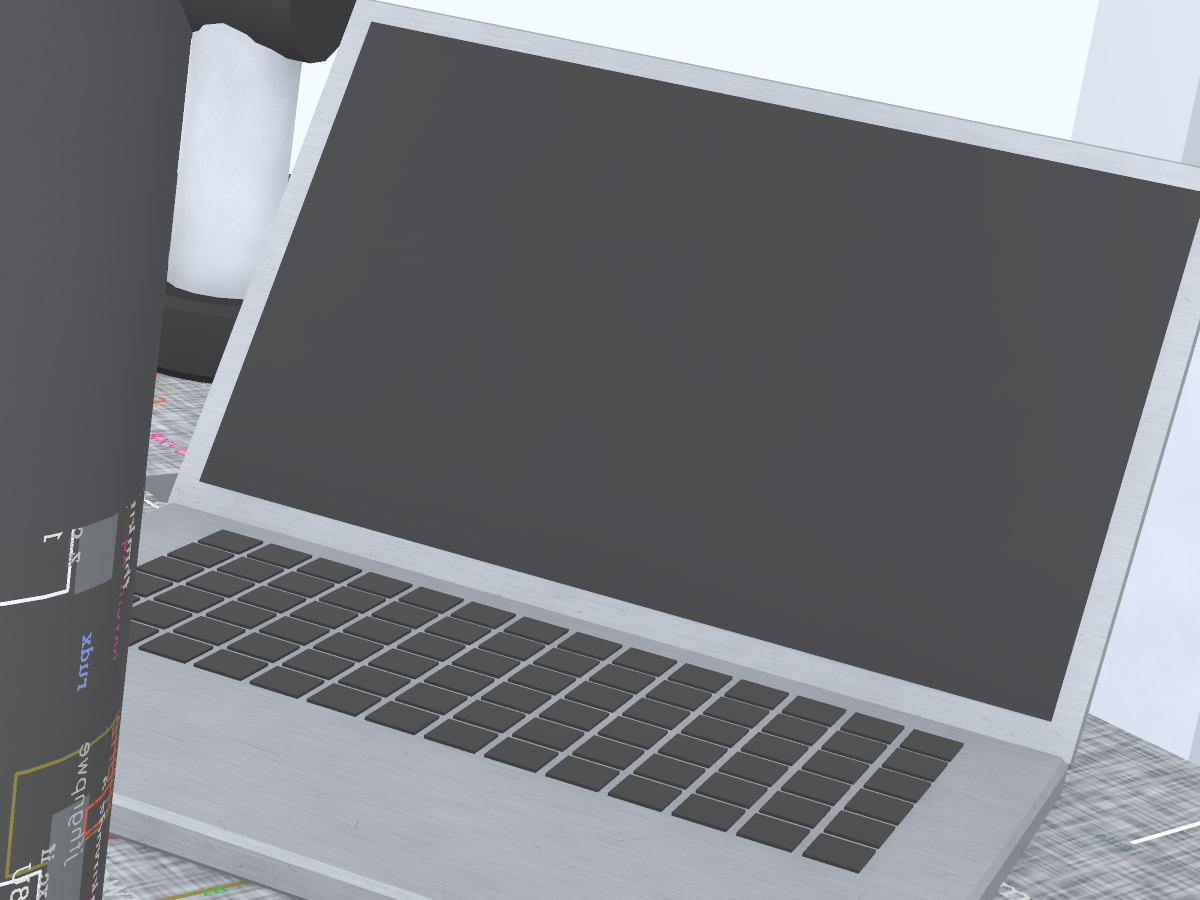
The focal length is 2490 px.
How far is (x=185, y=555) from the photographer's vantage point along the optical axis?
81.8 centimetres

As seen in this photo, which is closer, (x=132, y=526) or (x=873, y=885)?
(x=132, y=526)

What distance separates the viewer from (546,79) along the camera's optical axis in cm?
88.1

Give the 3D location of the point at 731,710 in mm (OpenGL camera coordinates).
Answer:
(40, -79, -759)

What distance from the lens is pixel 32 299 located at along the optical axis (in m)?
0.380

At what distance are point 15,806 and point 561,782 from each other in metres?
0.297

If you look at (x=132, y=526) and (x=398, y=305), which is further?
(x=398, y=305)

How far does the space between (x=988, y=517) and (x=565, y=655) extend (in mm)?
142

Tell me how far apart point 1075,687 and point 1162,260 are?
0.142 m

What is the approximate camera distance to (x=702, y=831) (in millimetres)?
673

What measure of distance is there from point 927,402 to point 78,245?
0.465 metres

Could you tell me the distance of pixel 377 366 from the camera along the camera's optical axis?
86.6 cm

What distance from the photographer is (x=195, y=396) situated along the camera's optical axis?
41.25 inches

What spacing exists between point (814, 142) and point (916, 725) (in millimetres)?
206

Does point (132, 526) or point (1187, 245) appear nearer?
point (132, 526)

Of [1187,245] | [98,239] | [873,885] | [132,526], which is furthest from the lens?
[1187,245]

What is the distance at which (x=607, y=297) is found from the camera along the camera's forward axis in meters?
0.850

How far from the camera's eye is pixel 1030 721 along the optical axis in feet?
2.530

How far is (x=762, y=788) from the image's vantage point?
2.311ft

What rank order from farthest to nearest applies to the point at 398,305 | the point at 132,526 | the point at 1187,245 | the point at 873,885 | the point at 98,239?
the point at 398,305 > the point at 1187,245 > the point at 873,885 > the point at 132,526 > the point at 98,239

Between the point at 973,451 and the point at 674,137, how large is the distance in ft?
0.512

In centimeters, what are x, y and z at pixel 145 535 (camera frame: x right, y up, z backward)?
(-15.2, -2.9, -83.4)

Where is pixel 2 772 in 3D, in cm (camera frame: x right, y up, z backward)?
(-9.7, -5.2, -40.4)
